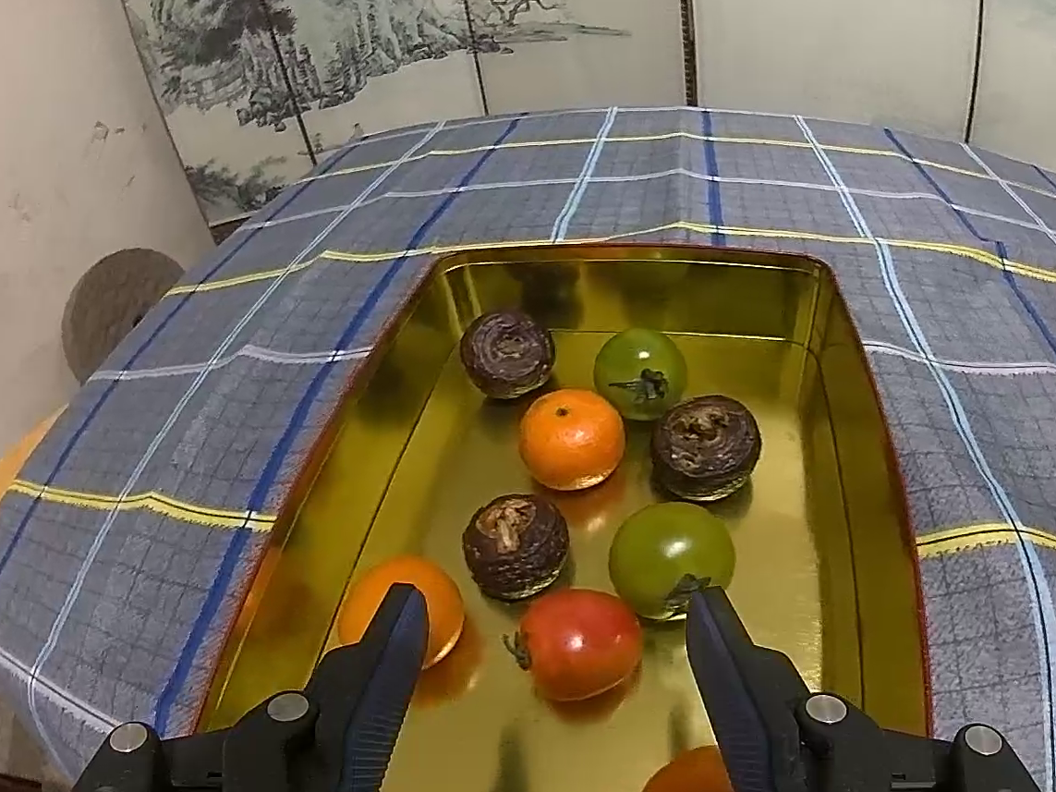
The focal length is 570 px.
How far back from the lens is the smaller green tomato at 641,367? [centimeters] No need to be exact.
21 cm

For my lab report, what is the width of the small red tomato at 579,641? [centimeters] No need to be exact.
3 cm

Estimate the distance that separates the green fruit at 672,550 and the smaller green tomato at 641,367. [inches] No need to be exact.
3 in

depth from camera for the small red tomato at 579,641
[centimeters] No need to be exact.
14 cm

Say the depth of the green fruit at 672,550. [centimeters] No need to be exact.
15 cm

